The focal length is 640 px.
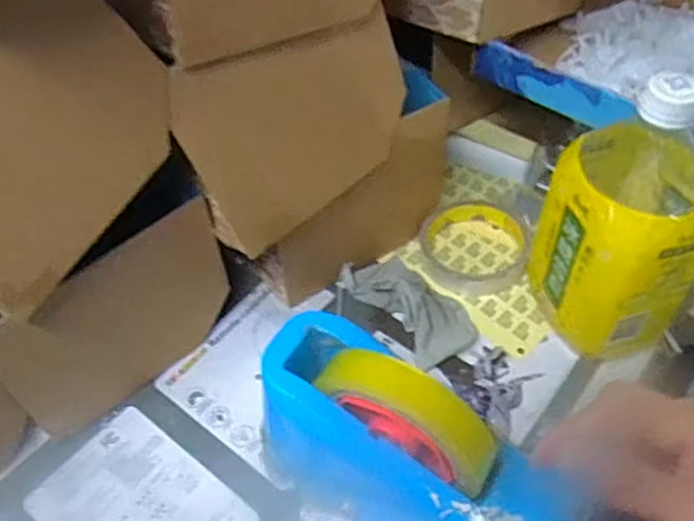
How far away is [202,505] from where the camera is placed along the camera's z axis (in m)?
0.41

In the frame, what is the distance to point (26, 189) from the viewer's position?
12.54 inches

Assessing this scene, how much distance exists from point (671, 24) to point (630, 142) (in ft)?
0.51

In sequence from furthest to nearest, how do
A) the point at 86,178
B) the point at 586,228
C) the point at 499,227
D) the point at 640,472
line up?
the point at 499,227 → the point at 586,228 → the point at 86,178 → the point at 640,472

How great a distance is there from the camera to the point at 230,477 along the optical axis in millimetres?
421

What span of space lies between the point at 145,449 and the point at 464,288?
0.26 meters

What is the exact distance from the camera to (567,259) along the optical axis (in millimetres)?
424

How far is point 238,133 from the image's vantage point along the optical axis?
374mm

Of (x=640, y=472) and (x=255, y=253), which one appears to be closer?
(x=640, y=472)

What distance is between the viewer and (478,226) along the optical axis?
1.812 feet

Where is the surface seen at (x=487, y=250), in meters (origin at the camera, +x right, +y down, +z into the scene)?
(0.117, -0.008, 0.539)

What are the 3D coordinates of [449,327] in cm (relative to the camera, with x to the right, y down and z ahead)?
(7.7, 5.0, 48.2)

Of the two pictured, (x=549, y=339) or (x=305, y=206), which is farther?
(x=549, y=339)

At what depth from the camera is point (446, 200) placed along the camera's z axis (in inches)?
22.97

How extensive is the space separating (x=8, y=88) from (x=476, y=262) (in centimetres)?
36.3

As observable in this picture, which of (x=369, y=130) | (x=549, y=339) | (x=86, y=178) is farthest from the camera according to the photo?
(x=549, y=339)

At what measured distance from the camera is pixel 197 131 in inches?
14.28

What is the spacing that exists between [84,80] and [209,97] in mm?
67

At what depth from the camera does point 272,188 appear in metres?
0.40

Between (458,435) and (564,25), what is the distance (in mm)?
364

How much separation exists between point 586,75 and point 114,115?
0.34 metres

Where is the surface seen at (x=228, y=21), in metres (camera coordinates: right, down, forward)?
(-0.063, -0.128, 0.344)

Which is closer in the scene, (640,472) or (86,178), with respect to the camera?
(640,472)
